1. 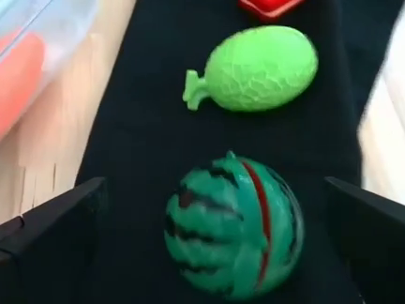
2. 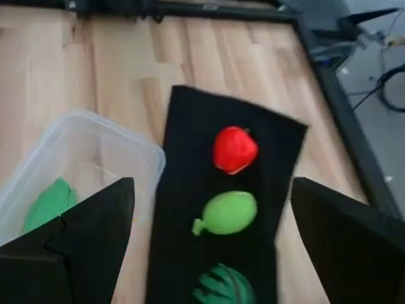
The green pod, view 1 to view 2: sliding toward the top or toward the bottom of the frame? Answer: toward the bottom
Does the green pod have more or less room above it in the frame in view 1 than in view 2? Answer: less
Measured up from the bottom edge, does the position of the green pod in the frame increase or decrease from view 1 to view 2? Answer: decrease
